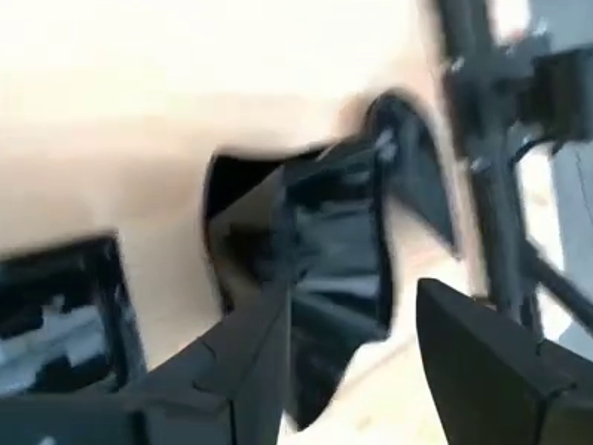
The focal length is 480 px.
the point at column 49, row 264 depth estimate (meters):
0.153
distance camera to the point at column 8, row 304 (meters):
0.147
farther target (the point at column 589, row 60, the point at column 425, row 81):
point at column 589, row 60
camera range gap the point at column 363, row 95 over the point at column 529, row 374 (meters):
0.186
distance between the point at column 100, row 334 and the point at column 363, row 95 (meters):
0.168
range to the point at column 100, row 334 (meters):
0.161
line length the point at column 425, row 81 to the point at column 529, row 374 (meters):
0.241
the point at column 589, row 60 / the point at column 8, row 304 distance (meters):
0.464
